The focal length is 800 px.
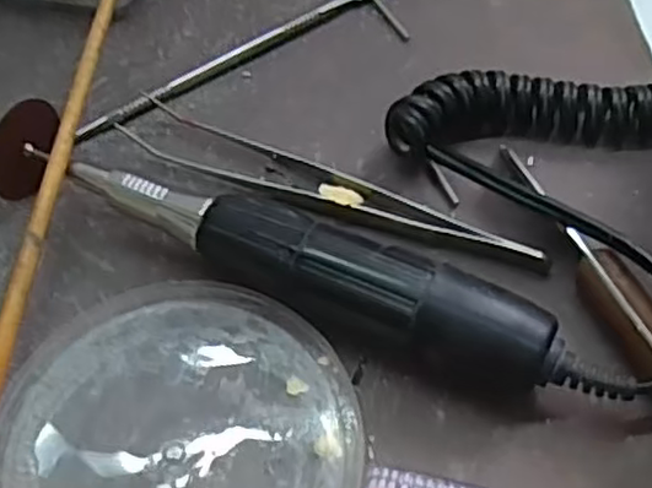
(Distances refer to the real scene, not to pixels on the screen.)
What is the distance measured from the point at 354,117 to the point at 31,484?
6.25 inches

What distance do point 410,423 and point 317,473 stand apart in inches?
1.23

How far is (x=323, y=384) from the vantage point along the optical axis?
232mm

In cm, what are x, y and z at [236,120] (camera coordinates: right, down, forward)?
(-3.1, -4.2, 28.7)

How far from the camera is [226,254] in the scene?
9.41 inches

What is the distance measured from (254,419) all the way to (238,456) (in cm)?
1.2

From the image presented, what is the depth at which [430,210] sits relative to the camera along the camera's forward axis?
0.260 metres

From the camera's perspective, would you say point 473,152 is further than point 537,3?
No

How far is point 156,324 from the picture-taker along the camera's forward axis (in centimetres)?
24.7

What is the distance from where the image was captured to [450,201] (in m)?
0.264

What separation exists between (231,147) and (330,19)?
0.067 metres

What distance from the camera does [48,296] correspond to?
256 mm

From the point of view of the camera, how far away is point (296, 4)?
313 mm

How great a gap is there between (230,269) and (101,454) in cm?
6.5

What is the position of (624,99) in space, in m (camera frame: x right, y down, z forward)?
(0.098, -0.046, 0.264)

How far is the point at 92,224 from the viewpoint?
0.267m

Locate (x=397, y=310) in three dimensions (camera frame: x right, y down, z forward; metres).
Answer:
(0.020, 0.019, 0.219)

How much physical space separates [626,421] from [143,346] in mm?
144

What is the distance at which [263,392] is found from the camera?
0.233m

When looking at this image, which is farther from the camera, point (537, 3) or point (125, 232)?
point (537, 3)
